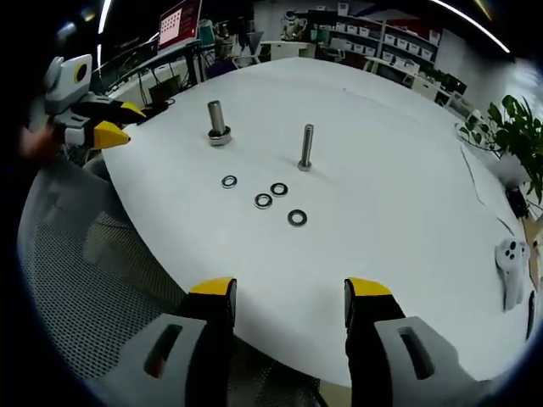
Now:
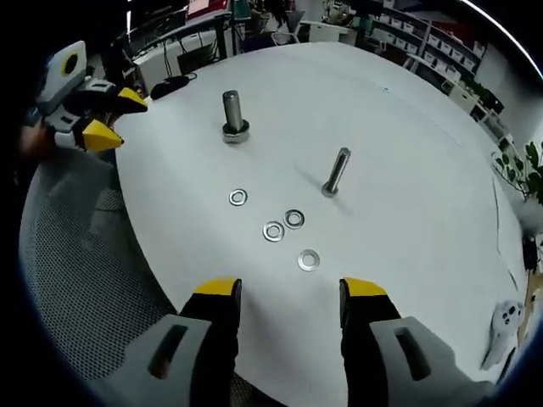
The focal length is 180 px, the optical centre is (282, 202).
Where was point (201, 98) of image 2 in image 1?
[184, 117]
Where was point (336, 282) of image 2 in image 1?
[326, 234]
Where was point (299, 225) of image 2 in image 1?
[283, 194]
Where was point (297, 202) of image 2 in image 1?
[279, 177]
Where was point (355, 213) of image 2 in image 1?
[329, 179]
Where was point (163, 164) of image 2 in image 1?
[157, 170]
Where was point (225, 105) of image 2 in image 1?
[210, 112]
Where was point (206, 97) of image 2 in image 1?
[187, 115]
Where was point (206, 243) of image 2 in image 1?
[204, 221]
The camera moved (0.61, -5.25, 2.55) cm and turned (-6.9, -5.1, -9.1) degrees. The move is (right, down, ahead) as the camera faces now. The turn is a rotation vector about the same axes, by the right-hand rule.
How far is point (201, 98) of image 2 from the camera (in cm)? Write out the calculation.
Match in image 1: (184, 117)
Lens distortion: too large to triangulate
Depth by eye ~ 29.3 cm
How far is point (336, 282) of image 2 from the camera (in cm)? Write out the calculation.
Match in image 1: (326, 234)
Lens distortion: too large to triangulate
Depth by eye ~ 14.1 cm
